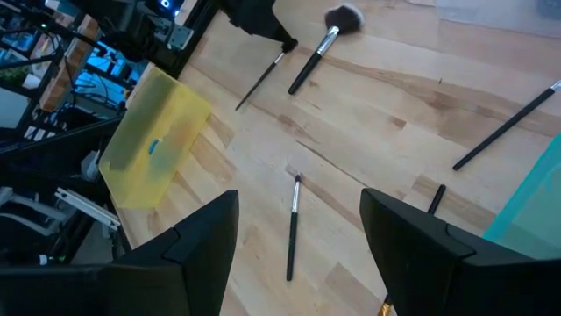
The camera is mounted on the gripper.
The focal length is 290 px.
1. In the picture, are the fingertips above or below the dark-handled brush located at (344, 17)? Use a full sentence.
In the picture, the fingertips are below the dark-handled brush located at (344, 17).
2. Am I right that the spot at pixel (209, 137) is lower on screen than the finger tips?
No.
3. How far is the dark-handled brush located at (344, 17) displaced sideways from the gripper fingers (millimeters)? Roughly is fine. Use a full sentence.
Taken left-right from the claw, the dark-handled brush located at (344, 17) is located 84 millimeters right.
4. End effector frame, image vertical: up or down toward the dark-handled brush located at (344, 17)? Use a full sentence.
In image space, the end effector points at the dark-handled brush located at (344, 17) after moving up.
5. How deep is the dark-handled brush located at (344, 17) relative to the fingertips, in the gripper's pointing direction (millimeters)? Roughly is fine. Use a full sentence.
The dark-handled brush located at (344, 17) lies ahead of the gripper tips, along the gripper axis, by 363 millimeters.
